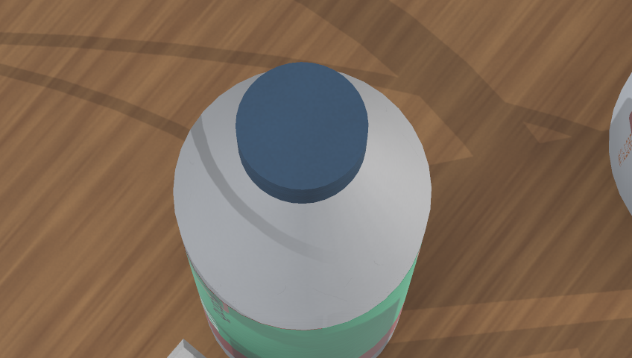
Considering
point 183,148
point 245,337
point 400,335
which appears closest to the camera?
point 183,148

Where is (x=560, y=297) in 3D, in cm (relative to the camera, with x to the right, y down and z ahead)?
(8.1, 3.9, 57.5)

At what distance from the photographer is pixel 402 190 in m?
0.431

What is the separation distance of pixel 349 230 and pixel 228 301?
0.049 m

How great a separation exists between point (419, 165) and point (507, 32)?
6.62 inches

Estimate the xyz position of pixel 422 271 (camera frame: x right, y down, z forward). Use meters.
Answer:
(0.036, 0.031, 0.577)

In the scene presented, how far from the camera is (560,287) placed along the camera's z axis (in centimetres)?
57.6

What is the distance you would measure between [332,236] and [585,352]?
0.181 metres

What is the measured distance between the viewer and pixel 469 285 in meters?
0.576

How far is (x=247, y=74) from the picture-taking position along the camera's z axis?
594 mm

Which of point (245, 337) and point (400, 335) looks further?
point (400, 335)

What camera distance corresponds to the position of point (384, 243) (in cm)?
42.9

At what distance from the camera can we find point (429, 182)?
446 millimetres

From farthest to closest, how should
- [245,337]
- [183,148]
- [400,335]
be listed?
1. [400,335]
2. [245,337]
3. [183,148]

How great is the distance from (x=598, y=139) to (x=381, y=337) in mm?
115

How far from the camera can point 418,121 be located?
590 mm

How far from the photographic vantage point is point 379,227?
425 mm

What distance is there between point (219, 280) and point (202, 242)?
0.011m

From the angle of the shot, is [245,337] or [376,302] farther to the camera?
[245,337]

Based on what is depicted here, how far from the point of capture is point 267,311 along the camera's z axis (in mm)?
437

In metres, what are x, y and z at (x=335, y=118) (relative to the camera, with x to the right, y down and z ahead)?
(0.004, -0.014, 0.390)

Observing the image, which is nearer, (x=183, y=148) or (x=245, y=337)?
(x=183, y=148)

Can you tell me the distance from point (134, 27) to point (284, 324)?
0.182 m
